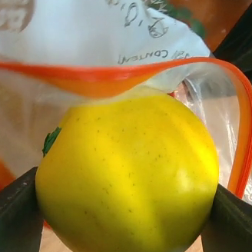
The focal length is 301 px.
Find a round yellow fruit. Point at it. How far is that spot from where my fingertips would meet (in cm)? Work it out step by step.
Where the fingertips would meet: pixel (123, 178), depth: about 14.9 cm
Round yellow fruit: pixel (128, 176), depth: about 10.1 cm
Forward = object depth - fingertip depth = 10.1 - 14.9 = -4.8 cm
Right of the fingertips: about 0.2 cm
Down from the fingertips: about -0.7 cm
Total distance = sqrt(forward^2 + right^2 + down^2) = sqrt((-4.8)^2 + 0.2^2 + (-0.7)^2) = 4.9 cm
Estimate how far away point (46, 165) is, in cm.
11.2
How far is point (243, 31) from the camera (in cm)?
17.5
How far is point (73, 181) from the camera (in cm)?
10.3
